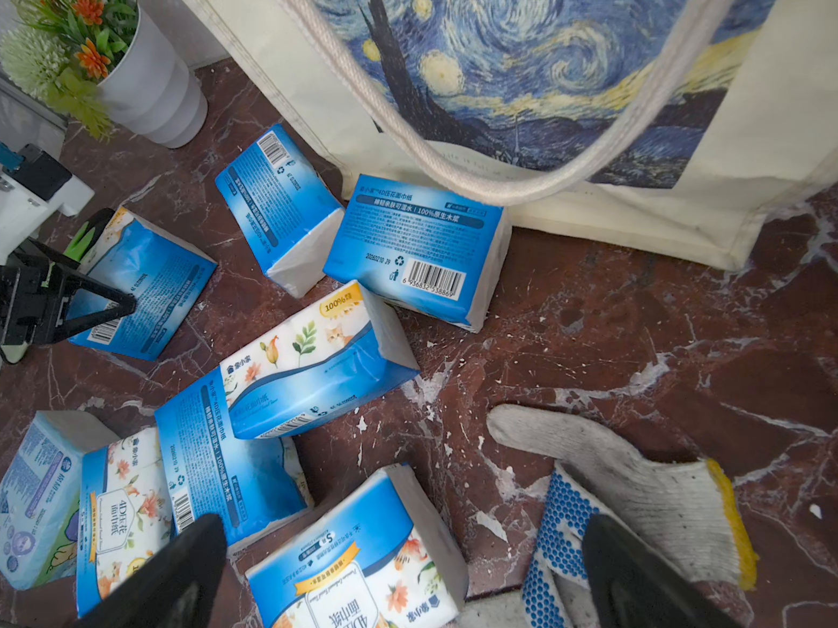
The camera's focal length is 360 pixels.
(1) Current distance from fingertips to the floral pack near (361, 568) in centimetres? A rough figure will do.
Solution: 17
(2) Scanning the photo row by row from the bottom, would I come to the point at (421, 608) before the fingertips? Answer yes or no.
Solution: yes
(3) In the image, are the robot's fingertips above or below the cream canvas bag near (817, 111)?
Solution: below
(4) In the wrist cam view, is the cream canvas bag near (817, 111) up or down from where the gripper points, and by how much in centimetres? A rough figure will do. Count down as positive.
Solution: -9
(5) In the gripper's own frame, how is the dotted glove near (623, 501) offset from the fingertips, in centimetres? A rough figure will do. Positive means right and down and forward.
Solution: (15, 13, 11)
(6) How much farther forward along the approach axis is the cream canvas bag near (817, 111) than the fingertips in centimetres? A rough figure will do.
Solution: 12
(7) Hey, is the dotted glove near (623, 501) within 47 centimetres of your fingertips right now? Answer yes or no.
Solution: yes
